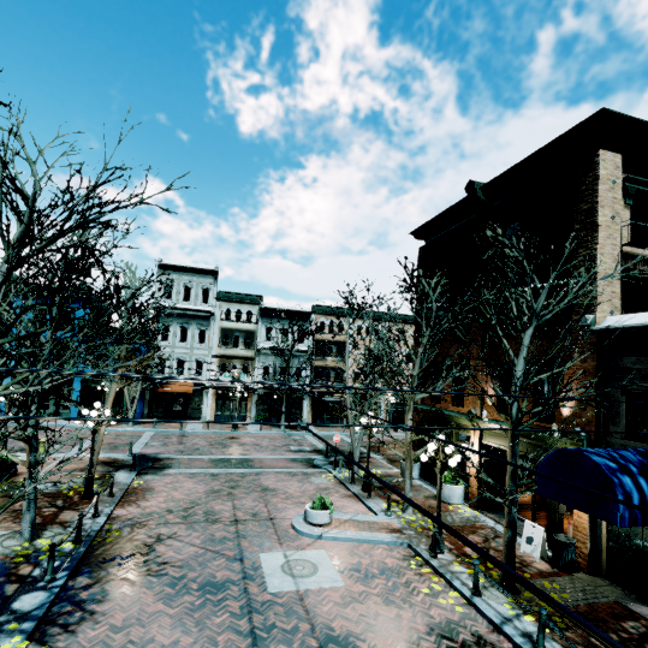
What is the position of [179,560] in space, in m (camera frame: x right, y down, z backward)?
(-4.14, 6.81, -10.62)

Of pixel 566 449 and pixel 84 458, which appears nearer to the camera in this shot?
pixel 566 449

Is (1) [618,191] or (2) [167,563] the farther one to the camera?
(1) [618,191]

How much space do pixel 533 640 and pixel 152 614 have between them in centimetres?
843

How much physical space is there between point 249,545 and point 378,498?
6919 mm

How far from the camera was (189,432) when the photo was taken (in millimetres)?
29774

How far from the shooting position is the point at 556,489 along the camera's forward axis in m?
8.56

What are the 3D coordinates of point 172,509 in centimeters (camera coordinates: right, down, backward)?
(-582, 715, -1432)

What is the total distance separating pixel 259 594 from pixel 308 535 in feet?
11.8

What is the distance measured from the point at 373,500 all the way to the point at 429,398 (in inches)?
256

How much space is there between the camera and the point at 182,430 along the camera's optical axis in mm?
29634

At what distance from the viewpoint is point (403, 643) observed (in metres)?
7.90

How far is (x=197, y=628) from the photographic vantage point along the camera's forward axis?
7.92m

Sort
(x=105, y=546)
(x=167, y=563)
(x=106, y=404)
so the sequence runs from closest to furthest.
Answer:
(x=167, y=563)
(x=105, y=546)
(x=106, y=404)

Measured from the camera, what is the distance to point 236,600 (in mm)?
8976

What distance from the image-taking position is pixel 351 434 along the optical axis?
20.9m

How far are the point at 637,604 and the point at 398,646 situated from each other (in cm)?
695

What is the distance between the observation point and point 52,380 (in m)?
10.5

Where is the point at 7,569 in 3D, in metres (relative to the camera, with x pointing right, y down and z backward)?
(-8.09, 6.30, -9.42)

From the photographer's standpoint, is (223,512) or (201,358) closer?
(223,512)

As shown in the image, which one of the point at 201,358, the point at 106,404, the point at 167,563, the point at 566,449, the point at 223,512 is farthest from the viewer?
the point at 201,358

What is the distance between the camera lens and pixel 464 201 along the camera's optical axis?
60.6ft

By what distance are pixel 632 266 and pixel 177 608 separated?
1642cm
